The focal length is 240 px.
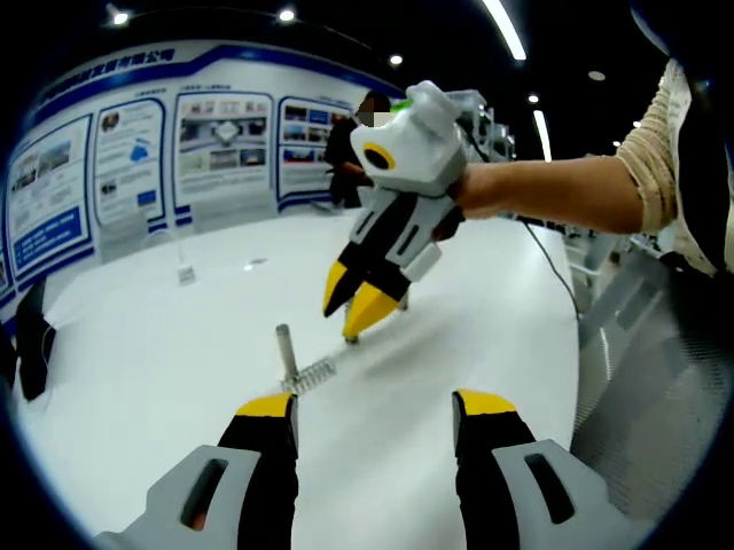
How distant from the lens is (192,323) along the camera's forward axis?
269mm

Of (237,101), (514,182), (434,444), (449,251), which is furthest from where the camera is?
(237,101)

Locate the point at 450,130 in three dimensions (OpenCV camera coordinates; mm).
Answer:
(55, -104, 138)

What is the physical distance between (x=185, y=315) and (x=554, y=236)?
146.8 cm

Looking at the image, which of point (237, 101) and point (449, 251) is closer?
point (449, 251)

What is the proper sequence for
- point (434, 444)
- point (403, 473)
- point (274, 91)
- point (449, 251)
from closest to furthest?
point (403, 473) < point (434, 444) < point (449, 251) < point (274, 91)

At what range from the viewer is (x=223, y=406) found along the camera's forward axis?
164mm

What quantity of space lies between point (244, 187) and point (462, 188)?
2234 mm

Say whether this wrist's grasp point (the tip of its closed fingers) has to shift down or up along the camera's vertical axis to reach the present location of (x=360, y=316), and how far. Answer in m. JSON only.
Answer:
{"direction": "up", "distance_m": 0.031}

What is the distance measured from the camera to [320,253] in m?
0.560

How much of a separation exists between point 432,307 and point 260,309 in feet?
0.805

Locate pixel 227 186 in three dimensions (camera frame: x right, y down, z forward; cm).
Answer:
(-125.1, -83.1, 175.7)

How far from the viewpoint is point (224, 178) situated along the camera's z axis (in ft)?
5.600

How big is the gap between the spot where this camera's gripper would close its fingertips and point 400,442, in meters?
0.073

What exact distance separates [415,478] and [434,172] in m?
0.209

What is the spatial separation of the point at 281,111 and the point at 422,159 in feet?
8.054

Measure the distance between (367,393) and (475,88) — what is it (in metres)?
4.656

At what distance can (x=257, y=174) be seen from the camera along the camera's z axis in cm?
192.7

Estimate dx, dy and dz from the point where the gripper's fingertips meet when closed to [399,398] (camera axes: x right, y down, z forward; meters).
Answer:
(0.022, 0.043, 0.076)

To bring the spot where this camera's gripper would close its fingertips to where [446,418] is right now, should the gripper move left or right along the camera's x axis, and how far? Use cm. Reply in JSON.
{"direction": "right", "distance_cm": 5.9}

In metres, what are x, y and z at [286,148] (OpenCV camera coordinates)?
(-0.822, -1.297, 2.028)

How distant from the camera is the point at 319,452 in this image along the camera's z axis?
0.140 m

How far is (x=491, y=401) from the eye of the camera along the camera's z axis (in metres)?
0.083

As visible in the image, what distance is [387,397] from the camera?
0.193 meters

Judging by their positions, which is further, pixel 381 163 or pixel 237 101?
pixel 237 101

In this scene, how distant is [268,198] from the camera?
1.069m

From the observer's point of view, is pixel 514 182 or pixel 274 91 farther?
pixel 274 91
